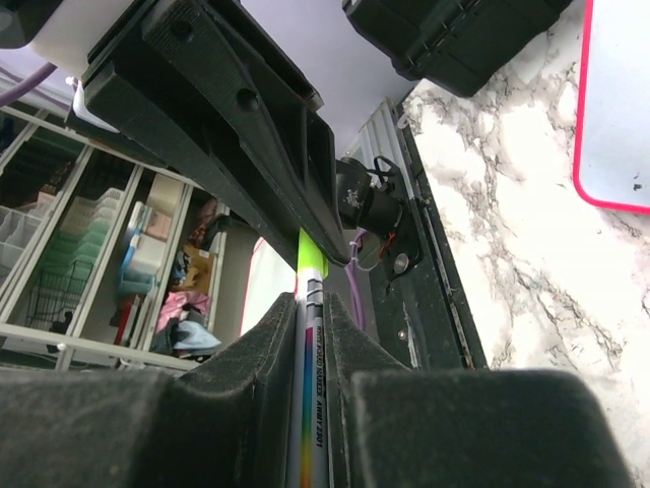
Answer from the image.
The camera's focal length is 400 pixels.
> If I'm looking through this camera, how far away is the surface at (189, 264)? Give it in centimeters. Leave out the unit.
236.9
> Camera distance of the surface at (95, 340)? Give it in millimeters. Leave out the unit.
1924
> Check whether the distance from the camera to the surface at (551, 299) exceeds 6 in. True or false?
true
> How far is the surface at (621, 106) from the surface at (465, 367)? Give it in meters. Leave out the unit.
0.280
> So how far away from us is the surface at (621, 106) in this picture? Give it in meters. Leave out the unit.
0.295
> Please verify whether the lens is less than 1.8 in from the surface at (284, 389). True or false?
false
